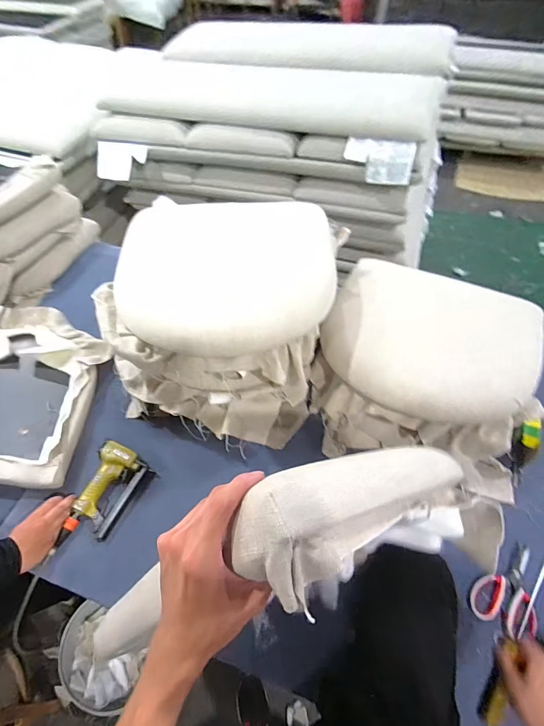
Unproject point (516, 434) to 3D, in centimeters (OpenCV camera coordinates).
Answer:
(54.3, 17.1, 87.1)

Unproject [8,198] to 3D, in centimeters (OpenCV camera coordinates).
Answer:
(-76.8, -46.3, 109.4)

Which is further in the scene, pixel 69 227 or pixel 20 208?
pixel 69 227

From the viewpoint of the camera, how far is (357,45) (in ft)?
5.84

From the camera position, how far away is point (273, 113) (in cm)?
137.4

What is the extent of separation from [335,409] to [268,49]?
1785 millimetres

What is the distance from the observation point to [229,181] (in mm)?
1567

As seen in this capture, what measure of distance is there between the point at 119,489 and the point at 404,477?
0.67 metres

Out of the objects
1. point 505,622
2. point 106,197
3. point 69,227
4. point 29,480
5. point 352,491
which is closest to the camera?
point 352,491

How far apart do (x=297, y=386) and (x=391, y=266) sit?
0.46 meters

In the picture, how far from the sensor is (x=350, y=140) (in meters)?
1.31

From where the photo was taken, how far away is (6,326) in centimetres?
99.1

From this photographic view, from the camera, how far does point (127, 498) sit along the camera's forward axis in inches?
30.72

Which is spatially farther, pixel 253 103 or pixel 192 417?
pixel 253 103

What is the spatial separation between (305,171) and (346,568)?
1318mm

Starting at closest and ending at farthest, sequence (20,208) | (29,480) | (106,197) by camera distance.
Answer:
(29,480) → (20,208) → (106,197)

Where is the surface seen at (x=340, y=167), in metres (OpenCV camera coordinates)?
(0.220, -0.642, 1.391)

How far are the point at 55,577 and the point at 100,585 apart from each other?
9.1 cm

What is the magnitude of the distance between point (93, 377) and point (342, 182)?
43.00 inches

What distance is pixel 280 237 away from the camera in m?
0.84

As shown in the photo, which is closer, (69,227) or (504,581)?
(504,581)

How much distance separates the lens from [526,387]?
2.527 feet

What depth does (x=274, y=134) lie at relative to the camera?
138.0 centimetres
